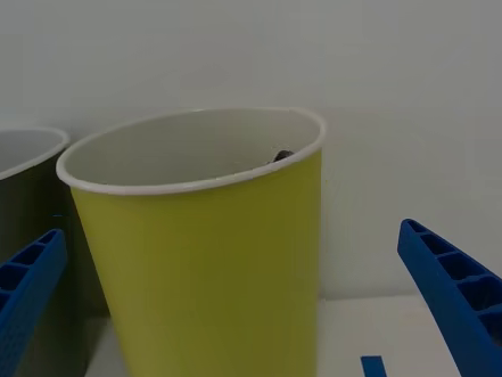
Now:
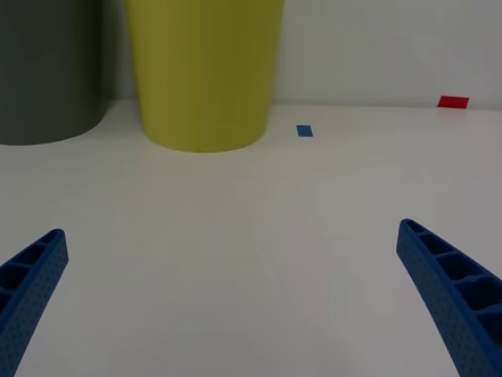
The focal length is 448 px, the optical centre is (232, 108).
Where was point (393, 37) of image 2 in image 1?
[477, 196]
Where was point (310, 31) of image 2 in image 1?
[360, 202]
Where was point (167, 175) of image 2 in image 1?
out of view
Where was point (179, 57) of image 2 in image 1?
[171, 339]
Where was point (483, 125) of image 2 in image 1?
out of view
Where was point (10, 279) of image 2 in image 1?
on the gripper
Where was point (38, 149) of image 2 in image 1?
out of view
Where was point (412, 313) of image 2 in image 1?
out of view
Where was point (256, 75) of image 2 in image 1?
[294, 336]
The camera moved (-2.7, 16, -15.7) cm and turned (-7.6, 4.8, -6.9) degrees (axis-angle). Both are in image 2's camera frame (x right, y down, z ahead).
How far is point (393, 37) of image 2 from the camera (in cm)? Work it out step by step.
Match in image 1: (477, 196)
Lens distortion: small
With the camera's turn undone = (477, 196) rotated by (7.6, -4.8, 6.9) degrees = (418, 158)
Parallax in y = 158 - 37 = 121 px
Pixels from centre = 158 - 108 = 50 px
Depth = (focal length · move down - pixels from centre · move ahead) / parallax = (448 · 16 - 50 · (-15.7)) / 121 = (7168 - (-785)) / 121 = 7953 / 121 = 65.7 cm
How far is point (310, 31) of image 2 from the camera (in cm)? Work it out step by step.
Match in image 1: (360, 202)
Lens distortion: small
With the camera's turn undone = (360, 202) rotated by (7.6, -4.8, 6.9) degrees = (310, 152)
Parallax in y = 152 - 31 = 121 px
Pixels from centre = 152 - 108 = 44 px
Depth = (focal length · move down - pixels from centre · move ahead) / parallax = (448 · 16 - 44 · (-15.7)) / 121 = (7168 - (-690.8)) / 121 = 7858.8 / 121 = 64.9 cm
